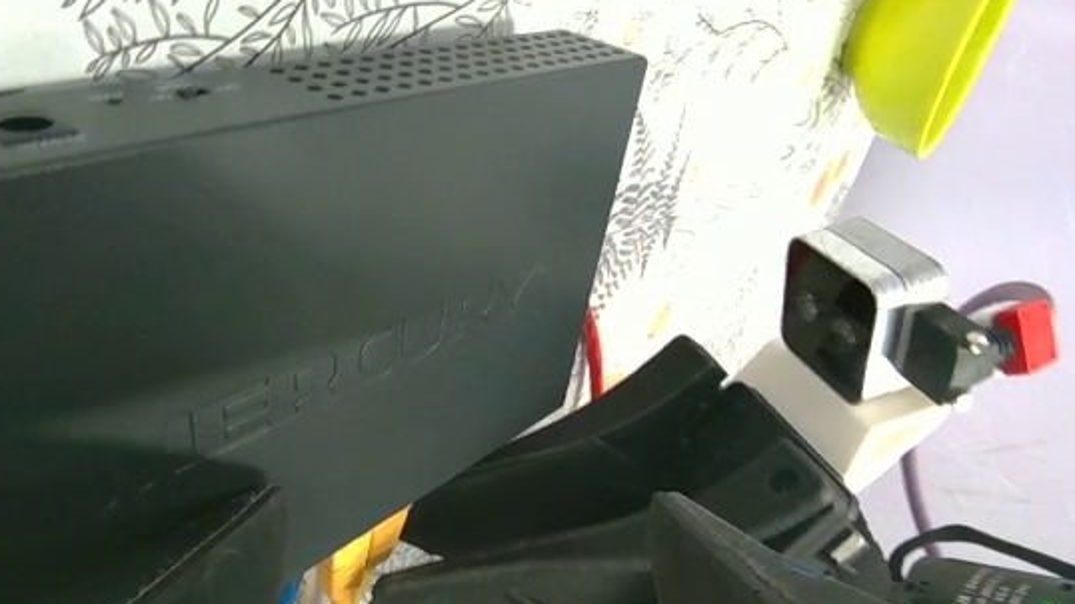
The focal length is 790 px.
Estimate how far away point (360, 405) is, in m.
0.157
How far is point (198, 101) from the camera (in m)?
0.113
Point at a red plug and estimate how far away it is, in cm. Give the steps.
Location: (1028, 325)
Endpoints: (1021, 304), (1032, 371)
Span in pixels = √((1032 - 1021)² + (371 - 304)²) = 68 px
Physical span ≈ 1.9 cm
Distance = focal length × physical span / span in pixels = 790 × 1.9 / 68 = 22.1 cm
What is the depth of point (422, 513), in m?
0.236
